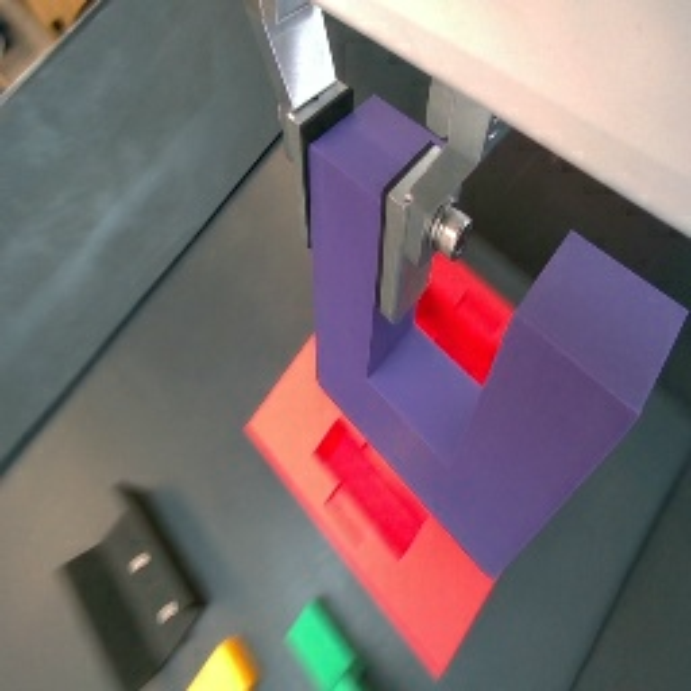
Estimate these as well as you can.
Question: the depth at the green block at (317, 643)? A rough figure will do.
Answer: 14 inches

